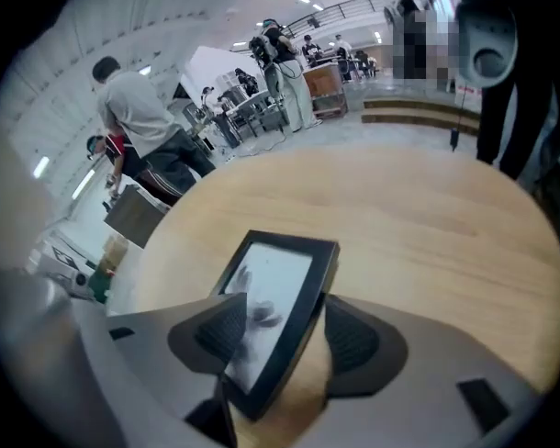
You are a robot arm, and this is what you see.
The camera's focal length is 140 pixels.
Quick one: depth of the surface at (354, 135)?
118.4 cm
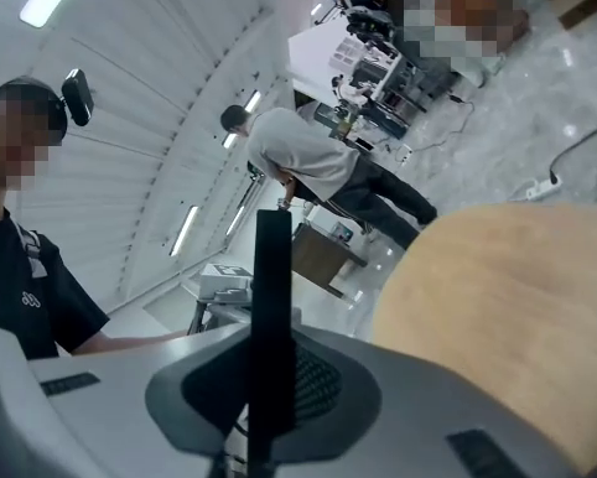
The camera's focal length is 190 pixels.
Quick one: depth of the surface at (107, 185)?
140.0 cm
